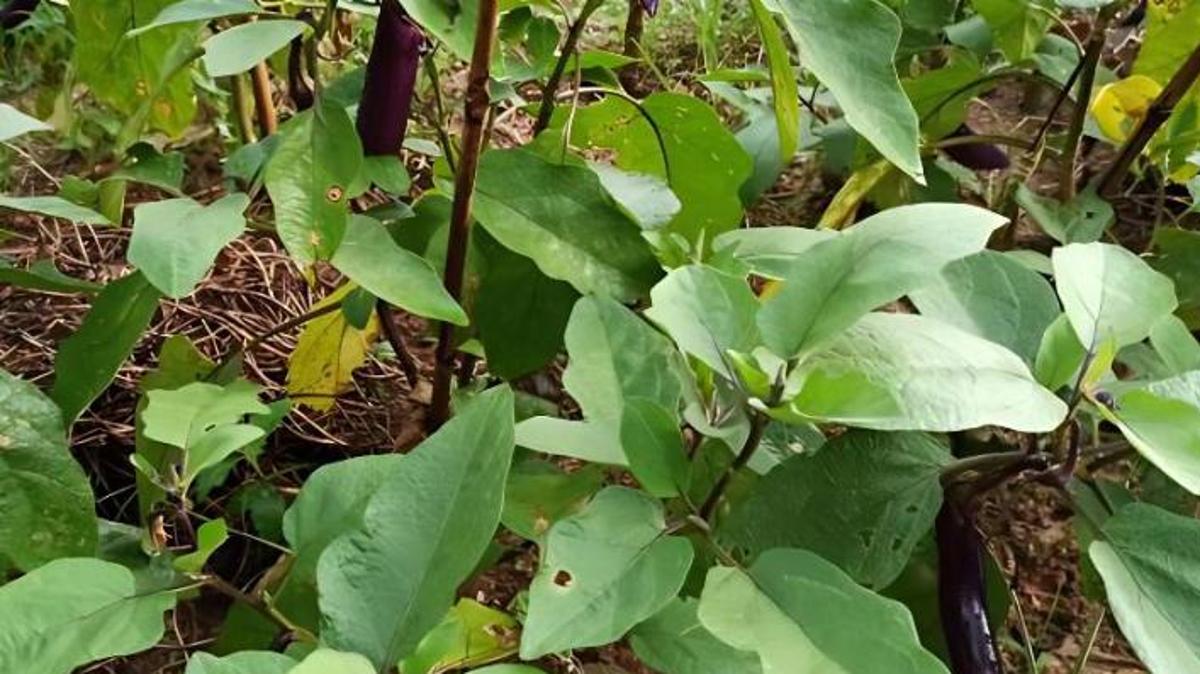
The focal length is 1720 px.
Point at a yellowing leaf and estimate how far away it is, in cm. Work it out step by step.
Position in the image: (328, 355)
Endpoints: (302, 404), (352, 284)
Size in pixels = √((352 - 302)² + (404 - 284)²) = 130 px
True size ≈ 10.6 cm
Distance = focal length · true size / size in pixels = 1720 · 10.6 / 130 = 140.2 cm
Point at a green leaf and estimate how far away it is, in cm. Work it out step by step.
Position in the image: (420, 537)
Endpoints: (345, 649), (508, 391)
Size in pixels = √((508 - 345)² + (649 - 391)²) = 305 px
True size ≈ 15.9 cm
Distance = focal length · true size / size in pixels = 1720 · 15.9 / 305 = 89.7 cm
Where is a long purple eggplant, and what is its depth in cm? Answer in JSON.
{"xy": [968, 610], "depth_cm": 104.9}
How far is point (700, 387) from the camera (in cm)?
101.8
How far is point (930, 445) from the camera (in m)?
1.02
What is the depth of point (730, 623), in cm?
86.3
